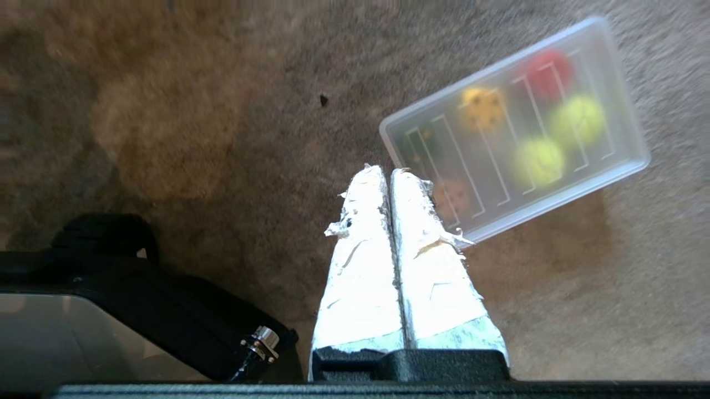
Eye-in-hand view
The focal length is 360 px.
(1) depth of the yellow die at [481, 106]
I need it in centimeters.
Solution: approximately 42.0 centimeters
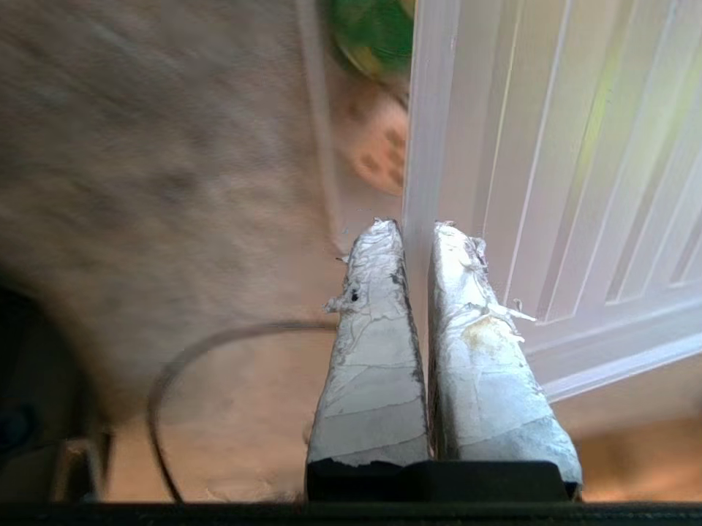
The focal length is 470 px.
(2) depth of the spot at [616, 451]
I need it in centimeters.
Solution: approximately 154.1 centimeters
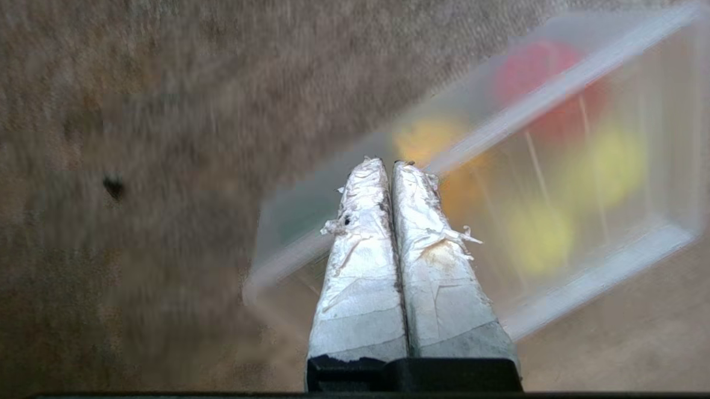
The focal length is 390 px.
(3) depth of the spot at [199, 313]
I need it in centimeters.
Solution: approximately 31.1 centimeters
